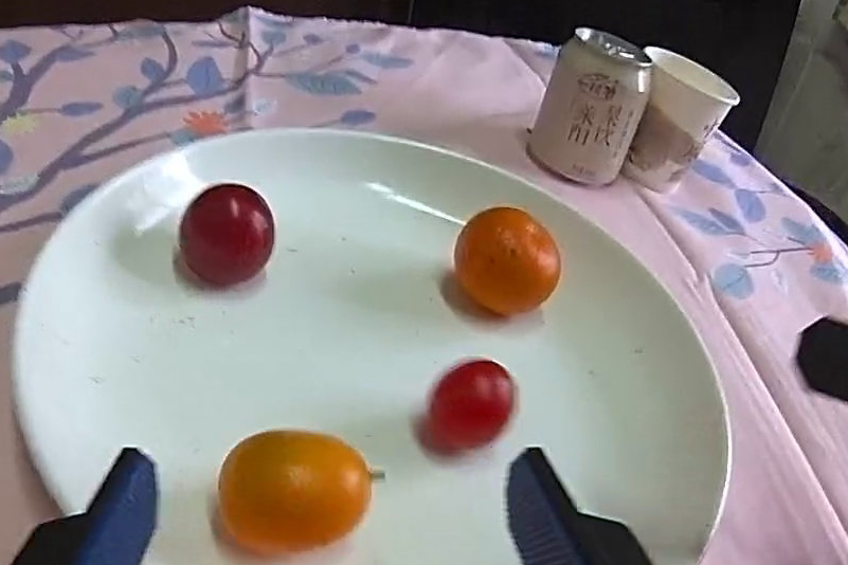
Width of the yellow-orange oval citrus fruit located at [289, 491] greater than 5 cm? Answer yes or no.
No.

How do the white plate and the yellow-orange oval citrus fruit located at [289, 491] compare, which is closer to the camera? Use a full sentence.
In this photo, of the white plate and the yellow-orange oval citrus fruit located at [289, 491], the one closer to the camera is the yellow-orange oval citrus fruit.

